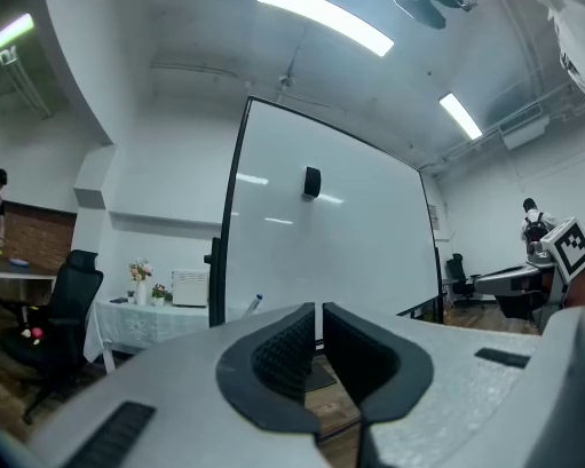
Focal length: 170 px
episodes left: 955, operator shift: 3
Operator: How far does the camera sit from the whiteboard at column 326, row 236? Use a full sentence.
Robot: In camera coordinates, the whiteboard at column 326, row 236 has a depth of 60.2 centimeters.
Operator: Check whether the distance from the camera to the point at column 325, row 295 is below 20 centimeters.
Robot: No
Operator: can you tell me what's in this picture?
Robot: it's a wide-angle view past a dark gripper in a white-walled room, with a big board on a stand, a table with flowers, office chairs and bright ceiling lights.
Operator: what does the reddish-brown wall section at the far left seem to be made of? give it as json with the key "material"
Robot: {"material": "brick"}
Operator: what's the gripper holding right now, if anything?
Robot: nothing, it looks empty
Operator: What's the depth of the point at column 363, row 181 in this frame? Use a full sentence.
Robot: From where the picture was taken, the point at column 363, row 181 is about 75.6 centimeters away.
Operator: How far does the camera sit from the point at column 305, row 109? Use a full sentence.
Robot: The camera is separated from the point at column 305, row 109 by 205.2 centimeters.
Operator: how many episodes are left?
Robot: 955 episodes
